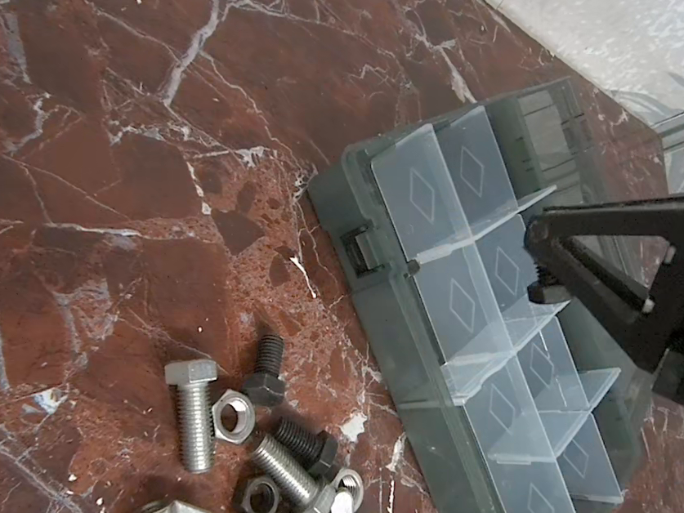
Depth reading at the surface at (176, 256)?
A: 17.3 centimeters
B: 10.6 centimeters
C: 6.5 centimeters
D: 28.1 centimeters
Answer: D
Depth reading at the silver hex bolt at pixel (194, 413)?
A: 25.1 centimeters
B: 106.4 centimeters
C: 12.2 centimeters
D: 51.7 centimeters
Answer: A
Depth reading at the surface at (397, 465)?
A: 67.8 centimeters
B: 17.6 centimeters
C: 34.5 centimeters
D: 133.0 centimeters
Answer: C
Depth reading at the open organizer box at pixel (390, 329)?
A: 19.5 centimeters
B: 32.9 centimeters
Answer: B
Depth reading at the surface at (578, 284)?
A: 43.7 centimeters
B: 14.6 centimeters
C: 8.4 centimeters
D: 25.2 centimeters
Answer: D
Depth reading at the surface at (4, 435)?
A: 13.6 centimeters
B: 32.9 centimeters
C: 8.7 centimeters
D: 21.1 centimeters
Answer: D
